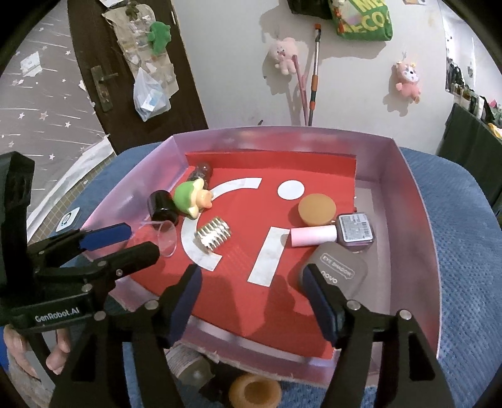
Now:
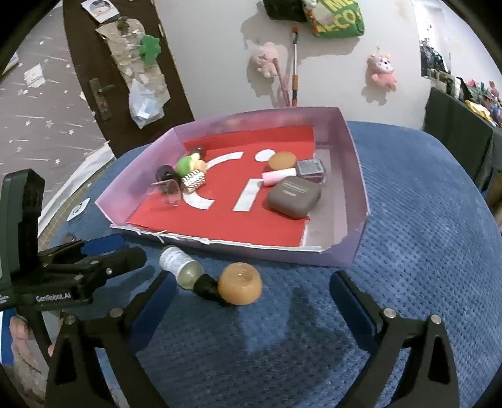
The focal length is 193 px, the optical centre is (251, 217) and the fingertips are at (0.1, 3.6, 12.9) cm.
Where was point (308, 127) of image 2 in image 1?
[349, 158]
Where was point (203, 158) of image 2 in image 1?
[208, 183]
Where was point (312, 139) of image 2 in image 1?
[352, 174]
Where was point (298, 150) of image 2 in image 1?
[335, 188]
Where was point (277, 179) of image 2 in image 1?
[311, 241]
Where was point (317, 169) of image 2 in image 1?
[365, 233]
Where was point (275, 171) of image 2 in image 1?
[307, 228]
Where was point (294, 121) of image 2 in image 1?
[330, 147]
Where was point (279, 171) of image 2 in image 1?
[313, 228]
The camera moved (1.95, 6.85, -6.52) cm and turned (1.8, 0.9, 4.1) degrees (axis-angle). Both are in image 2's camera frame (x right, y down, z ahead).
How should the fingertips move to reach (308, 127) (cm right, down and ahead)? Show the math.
Same point in image 1: (349, 158)
Lens distortion: too large to triangulate
Depth ≈ 26.6 cm
Right of the camera ≈ 8.8 cm
Down from the camera ≈ -14.0 cm
Offset = (right, down, depth) − fingertips = (8.8, -14.0, 26.6) − (0.1, 3.6, 12.9) = (8.7, -17.6, 13.7) cm
If I closed now, would that point be between the fingertips? no
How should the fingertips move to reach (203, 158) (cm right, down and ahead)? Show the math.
Same point in image 1: (208, 183)
Lens distortion: too large to triangulate
Depth ≈ 32.7 cm
Right of the camera ≈ -8.7 cm
Down from the camera ≈ -10.7 cm
Offset = (right, down, depth) − fingertips = (-8.7, -10.7, 32.7) − (0.1, 3.6, 12.9) = (-8.8, -14.3, 19.8) cm
If I closed now, would that point be between the fingertips? no
